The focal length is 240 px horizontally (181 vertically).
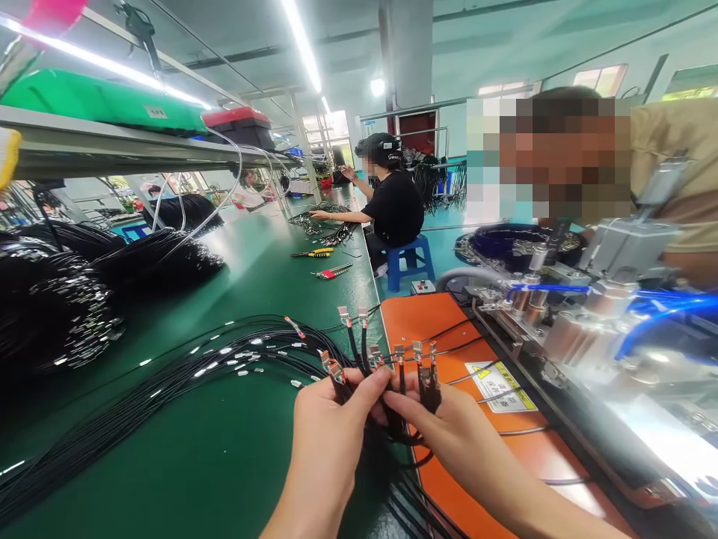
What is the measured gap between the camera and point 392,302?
0.521m

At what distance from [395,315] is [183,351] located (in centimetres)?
44.5

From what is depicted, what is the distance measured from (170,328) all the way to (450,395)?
25.41 inches

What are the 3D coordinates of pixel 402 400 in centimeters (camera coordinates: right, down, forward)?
(3.6, 14.6, 20.0)

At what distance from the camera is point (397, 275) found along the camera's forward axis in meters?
1.818

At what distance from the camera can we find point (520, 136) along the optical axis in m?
0.509

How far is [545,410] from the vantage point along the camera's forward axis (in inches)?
11.17

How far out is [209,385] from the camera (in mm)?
363

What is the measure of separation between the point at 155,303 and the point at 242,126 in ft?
2.867

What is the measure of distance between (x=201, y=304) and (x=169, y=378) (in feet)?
1.053

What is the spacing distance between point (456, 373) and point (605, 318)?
20.0cm

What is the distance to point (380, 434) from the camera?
21.6cm

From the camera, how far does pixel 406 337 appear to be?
1.396 feet

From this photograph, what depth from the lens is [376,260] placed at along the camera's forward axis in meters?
2.109

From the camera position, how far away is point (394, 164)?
1329mm

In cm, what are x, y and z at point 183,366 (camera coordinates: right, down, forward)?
(-32.2, 23.6, 41.2)

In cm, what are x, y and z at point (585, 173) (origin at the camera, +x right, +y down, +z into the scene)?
(40.8, -23.0, 45.8)
